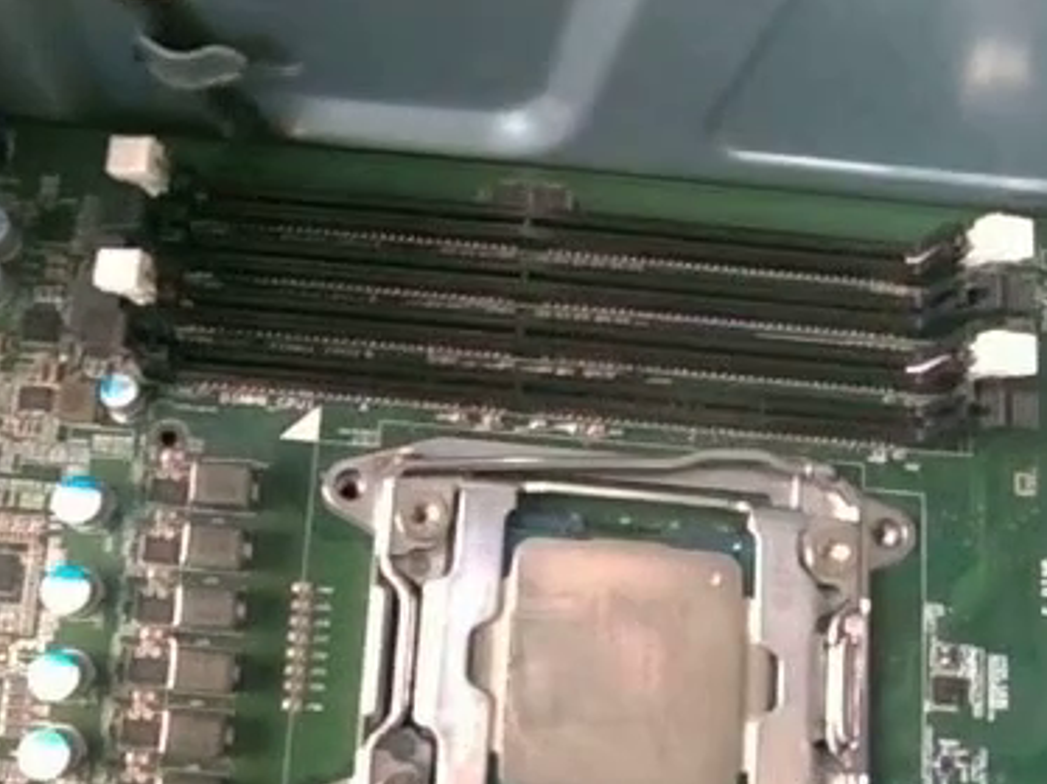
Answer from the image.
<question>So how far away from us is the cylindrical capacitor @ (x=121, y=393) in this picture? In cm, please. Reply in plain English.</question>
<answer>From the look of it, the cylindrical capacitor @ (x=121, y=393) is 18.6 cm from the camera.</answer>
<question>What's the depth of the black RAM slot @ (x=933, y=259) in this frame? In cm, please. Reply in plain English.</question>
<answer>The distance from the camera to the black RAM slot @ (x=933, y=259) is 19.4 cm.</answer>
